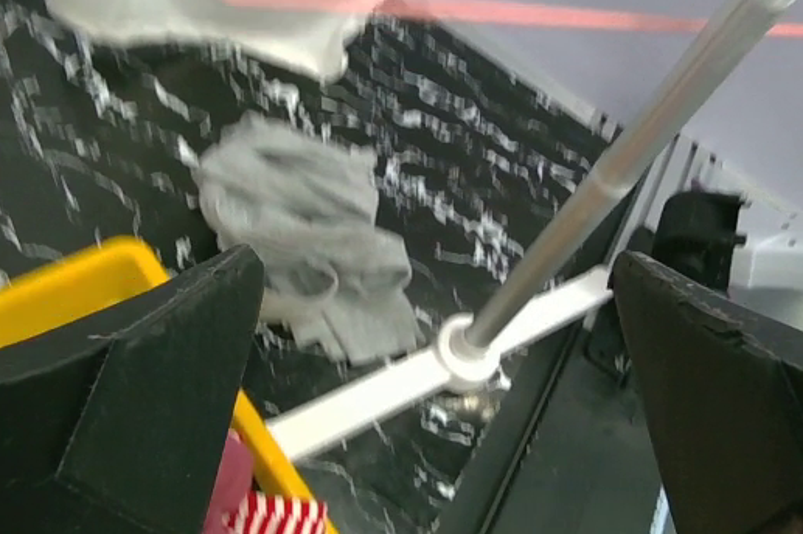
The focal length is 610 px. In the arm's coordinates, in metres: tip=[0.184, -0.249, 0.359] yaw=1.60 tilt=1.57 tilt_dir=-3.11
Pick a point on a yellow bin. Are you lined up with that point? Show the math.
Yellow bin: at (109, 273)
Where the gripper would land if lowered straight down: (291, 496)
Error right in the image: about -0.142 m
Error up in the image: about 0.140 m
Image right, in the arm's axes = (cos(yaw), sin(yaw)) = (cos(1.60), sin(1.60)) = (-0.029, 1.000)
Image up, in the arm's axes = (-sin(yaw), cos(yaw)) = (-1.000, -0.029)
Move = error right * image right + error up * image up = -0.142 * (-0.029, 1.000) + 0.140 * (-1.000, -0.029) = (-0.136, -0.146) m
Goal = tip + move = (0.184, -0.249) + (-0.136, -0.146) = (0.048, -0.395) m
Distance to move = sqrt((-0.136)^2 + (-0.146)^2) = 0.200 m
Lined up (within 0.02 m)? 0.200 >= 0.02, so no
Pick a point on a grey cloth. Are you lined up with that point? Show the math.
Grey cloth: at (285, 194)
Where the gripper would land if lowered straight down: (291, 496)
Error right in the image: about -0.039 m
Error up in the image: about 0.210 m
Image right, in the arm's axes = (cos(yaw), sin(yaw)) = (cos(1.60), sin(1.60)) = (-0.029, 1.000)
Image up, in the arm's axes = (-sin(yaw), cos(yaw)) = (-1.000, -0.029)
Move = error right * image right + error up * image up = -0.039 * (-0.029, 1.000) + 0.210 * (-1.000, -0.029) = (-0.209, -0.045) m
Goal = tip + move = (0.184, -0.249) + (-0.209, -0.045) = (-0.025, -0.294) m
Distance to move = sqrt((-0.209)^2 + (-0.045)^2) = 0.214 m
Lined up (within 0.02 m)? 0.214 >= 0.02, so no
